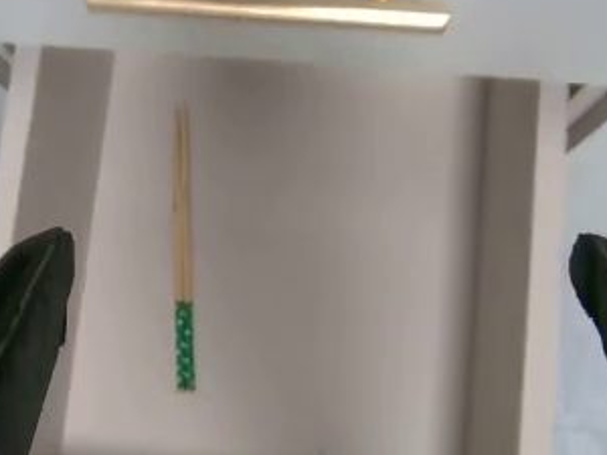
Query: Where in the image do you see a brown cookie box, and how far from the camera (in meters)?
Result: No brown cookie box visible.
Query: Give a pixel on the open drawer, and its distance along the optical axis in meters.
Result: x=322, y=421, 0.52 m
